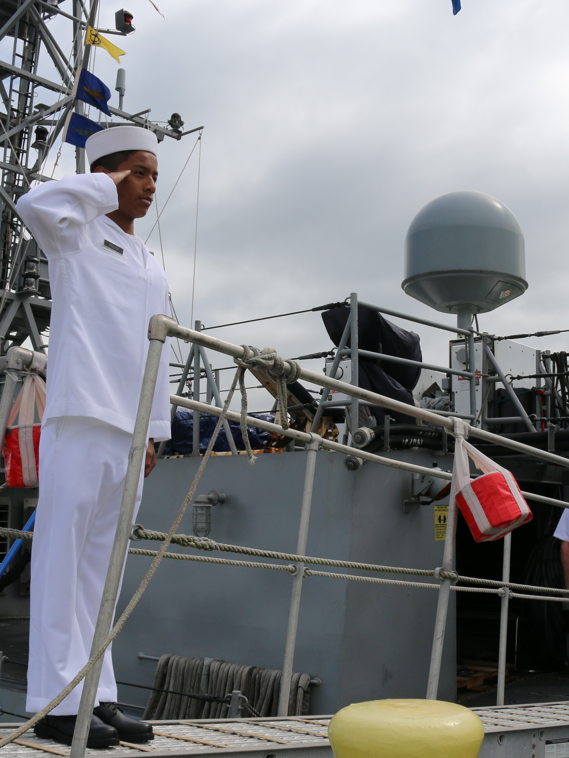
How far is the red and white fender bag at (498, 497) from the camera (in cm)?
270.3
